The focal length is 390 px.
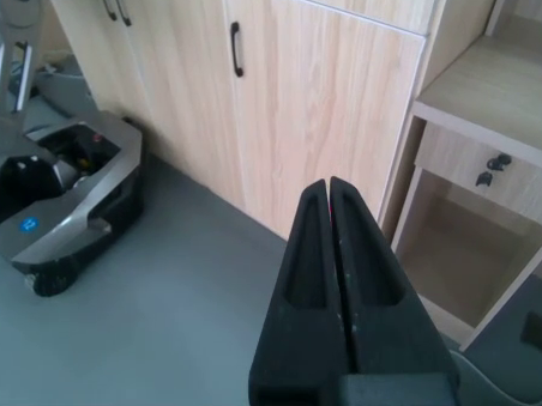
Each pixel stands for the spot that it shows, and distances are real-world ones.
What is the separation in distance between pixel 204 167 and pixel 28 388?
0.741 meters

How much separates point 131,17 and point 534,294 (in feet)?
4.547

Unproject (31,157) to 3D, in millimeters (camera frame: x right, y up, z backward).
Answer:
(-665, 127, -1129)

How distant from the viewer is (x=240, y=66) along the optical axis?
893mm

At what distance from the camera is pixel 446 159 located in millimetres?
715

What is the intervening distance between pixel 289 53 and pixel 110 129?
2.432ft

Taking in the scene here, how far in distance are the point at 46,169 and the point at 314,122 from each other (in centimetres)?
79.9

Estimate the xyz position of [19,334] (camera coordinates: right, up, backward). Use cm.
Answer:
(-67.5, -35.6, -108.4)

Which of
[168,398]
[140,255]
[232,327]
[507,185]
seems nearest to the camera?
[507,185]

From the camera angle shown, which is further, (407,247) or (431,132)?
(407,247)

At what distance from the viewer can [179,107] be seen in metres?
1.144

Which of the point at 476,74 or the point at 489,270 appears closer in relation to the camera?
the point at 476,74

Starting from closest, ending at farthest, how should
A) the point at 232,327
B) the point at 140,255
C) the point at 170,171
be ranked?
the point at 232,327
the point at 140,255
the point at 170,171

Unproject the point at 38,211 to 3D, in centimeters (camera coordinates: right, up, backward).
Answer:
(-61.4, -2.3, -107.2)

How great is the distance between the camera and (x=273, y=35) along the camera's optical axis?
785 mm

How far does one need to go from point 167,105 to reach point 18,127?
14.95 inches

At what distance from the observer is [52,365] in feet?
3.352

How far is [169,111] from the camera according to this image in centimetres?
119.4

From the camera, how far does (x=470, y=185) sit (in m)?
0.711

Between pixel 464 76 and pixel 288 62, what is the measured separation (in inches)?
13.42

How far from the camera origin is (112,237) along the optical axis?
1.252m

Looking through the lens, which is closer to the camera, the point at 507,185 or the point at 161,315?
the point at 507,185

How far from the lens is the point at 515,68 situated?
74.0 cm
